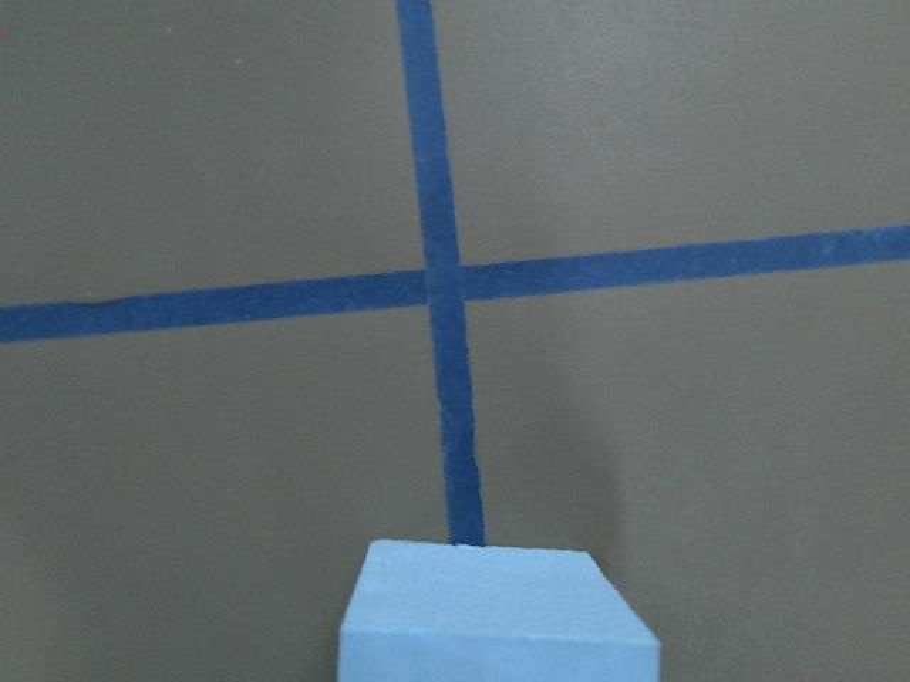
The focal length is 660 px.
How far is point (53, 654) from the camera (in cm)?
17.7
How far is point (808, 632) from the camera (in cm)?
18.2
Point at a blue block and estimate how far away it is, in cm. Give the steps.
Pixel: (437, 611)
Edge pixels: (347, 610), (632, 610)
Size in the image = 632 - 347 = 285 px
Actual size ≈ 5.7 cm
Depth = focal length · actual size / size in the image = 660 · 5.7 / 285 = 13.2 cm
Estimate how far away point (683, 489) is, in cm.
18.3
